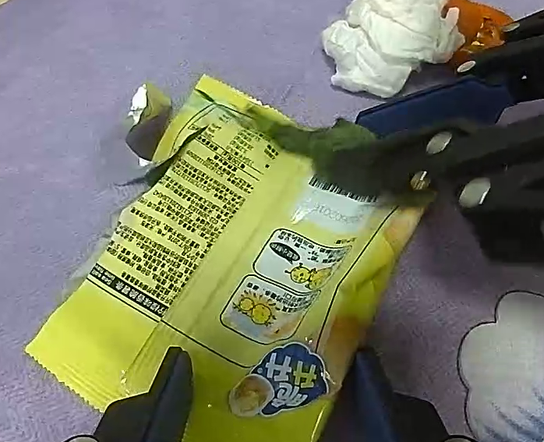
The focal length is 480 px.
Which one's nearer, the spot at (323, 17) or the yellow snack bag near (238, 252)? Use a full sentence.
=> In this photo, of the spot at (323, 17) and the yellow snack bag near (238, 252), the one closer to the camera is the yellow snack bag near (238, 252).
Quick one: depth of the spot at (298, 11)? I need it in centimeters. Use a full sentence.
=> From where the picture was taken, the spot at (298, 11) is about 23.3 cm away.
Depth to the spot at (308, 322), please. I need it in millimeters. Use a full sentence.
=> Relative to the camera, the spot at (308, 322) sits at a depth of 122 mm.
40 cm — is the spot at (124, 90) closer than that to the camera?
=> yep
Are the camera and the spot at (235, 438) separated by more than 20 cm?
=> nope
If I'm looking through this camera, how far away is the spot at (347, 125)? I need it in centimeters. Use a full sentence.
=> In camera coordinates, the spot at (347, 125) has a depth of 17.1 cm.
